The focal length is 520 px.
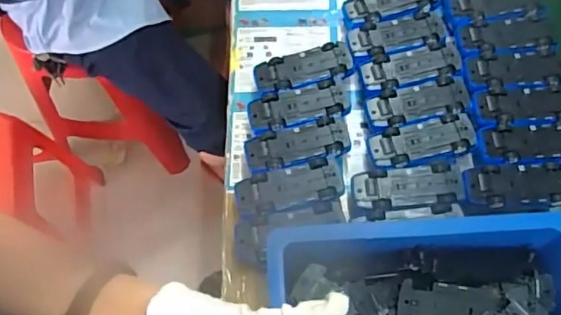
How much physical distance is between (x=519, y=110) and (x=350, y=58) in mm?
224

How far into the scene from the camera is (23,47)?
1.091 meters

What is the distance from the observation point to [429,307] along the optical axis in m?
0.514

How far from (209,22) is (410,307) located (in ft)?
3.833

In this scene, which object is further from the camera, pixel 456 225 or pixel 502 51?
pixel 502 51

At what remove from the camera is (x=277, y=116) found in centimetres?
66.8

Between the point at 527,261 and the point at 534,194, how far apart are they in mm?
93

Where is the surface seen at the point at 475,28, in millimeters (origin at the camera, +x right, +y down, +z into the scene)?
(262, -172, 711)

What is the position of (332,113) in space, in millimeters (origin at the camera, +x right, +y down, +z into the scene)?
(66, -54, 661)

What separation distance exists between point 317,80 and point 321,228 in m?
0.233

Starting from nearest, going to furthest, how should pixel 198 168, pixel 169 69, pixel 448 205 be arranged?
pixel 448 205
pixel 169 69
pixel 198 168

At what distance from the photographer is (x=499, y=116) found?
0.651 meters

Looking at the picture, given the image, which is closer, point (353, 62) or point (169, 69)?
point (353, 62)

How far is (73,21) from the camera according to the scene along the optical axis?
3.118ft

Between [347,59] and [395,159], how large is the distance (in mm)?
154

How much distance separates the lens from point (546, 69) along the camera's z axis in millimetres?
679

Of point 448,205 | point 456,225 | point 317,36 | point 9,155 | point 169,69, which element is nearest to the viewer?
point 456,225

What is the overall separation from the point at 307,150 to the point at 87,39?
0.540 metres

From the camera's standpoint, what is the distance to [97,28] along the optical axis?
0.966 metres

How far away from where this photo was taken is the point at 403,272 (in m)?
0.521

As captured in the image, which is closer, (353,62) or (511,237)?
(511,237)

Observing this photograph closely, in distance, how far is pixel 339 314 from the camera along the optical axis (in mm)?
285

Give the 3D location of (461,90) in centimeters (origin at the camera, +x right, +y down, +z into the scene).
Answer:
(23.1, -8.4, 66.8)
